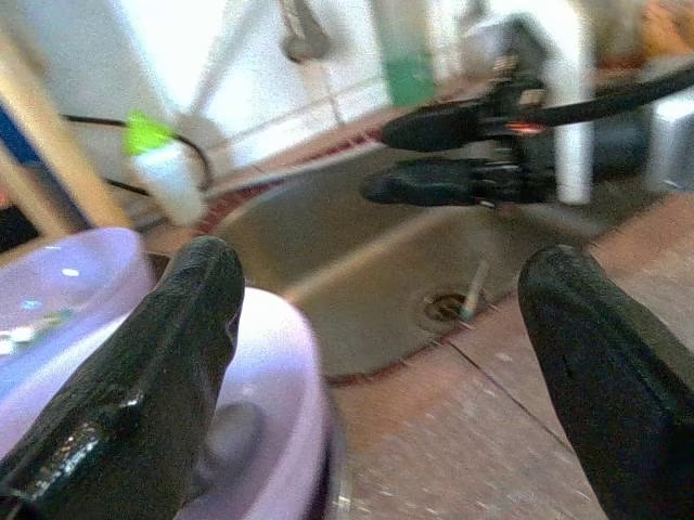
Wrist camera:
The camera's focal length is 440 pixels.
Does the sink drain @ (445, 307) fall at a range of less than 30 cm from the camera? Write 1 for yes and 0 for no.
0
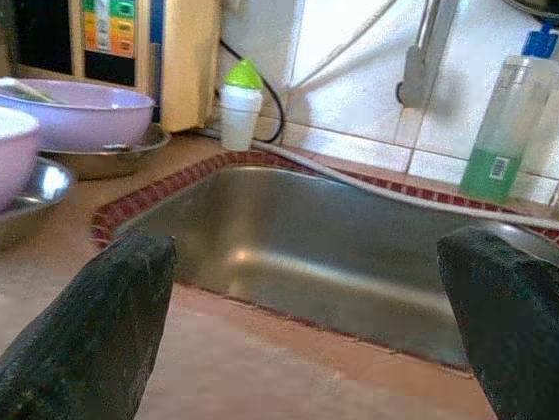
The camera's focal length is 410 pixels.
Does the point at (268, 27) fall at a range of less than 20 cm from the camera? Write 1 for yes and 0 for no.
0
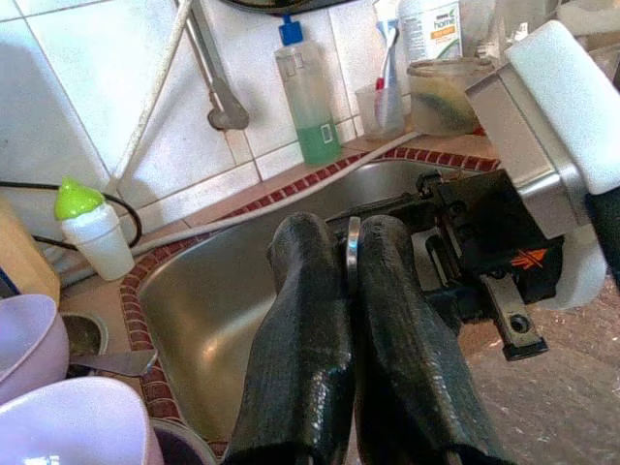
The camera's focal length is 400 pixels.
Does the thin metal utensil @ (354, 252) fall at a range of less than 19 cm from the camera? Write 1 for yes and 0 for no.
1
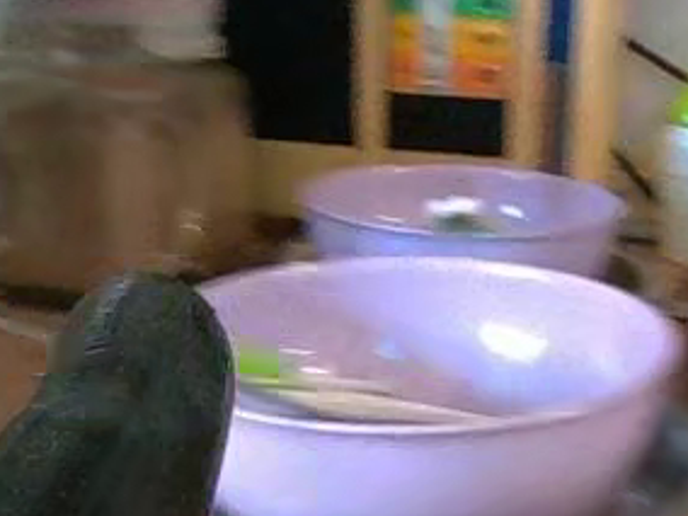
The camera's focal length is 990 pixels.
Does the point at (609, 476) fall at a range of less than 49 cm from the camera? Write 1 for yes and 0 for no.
1
